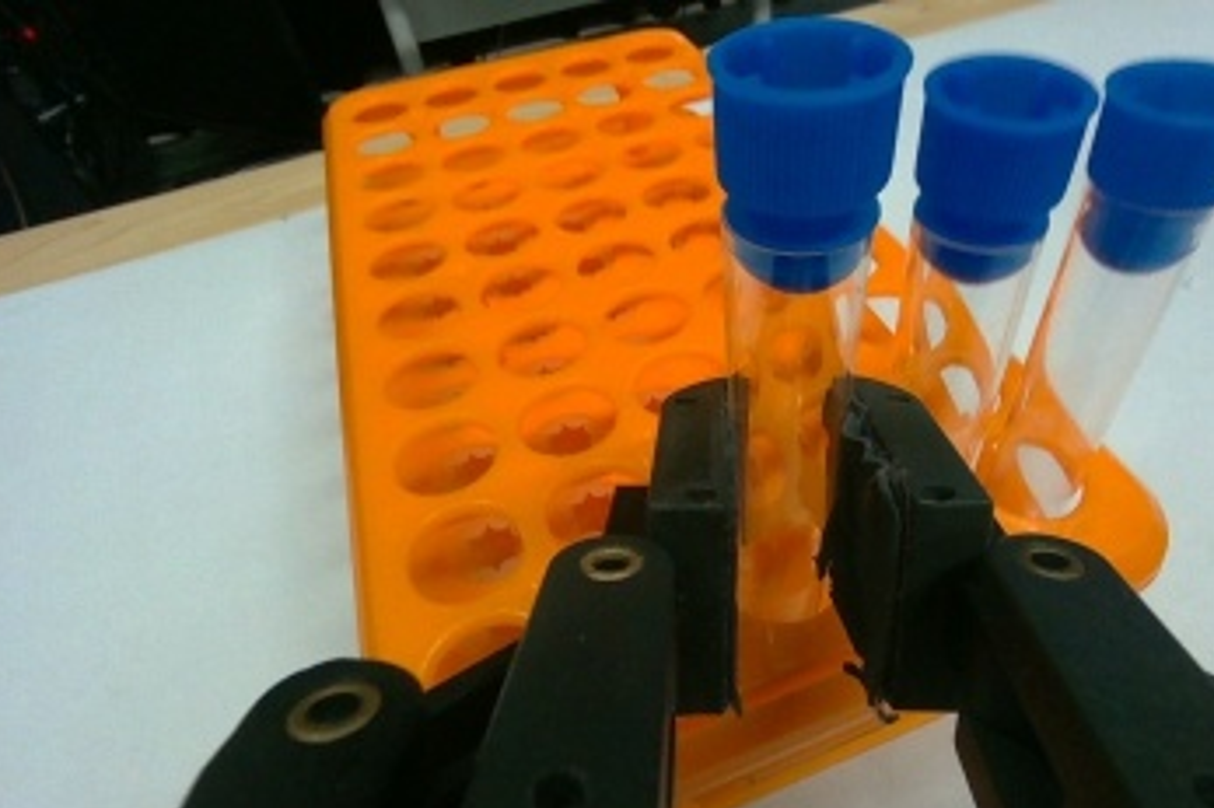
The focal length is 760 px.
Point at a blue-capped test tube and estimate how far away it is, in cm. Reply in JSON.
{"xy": [1009, 106], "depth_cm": 7.4}
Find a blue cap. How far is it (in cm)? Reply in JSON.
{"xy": [809, 75], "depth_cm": 5.5}
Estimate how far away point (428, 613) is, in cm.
11.4
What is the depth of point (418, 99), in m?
0.243
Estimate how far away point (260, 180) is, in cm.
35.0
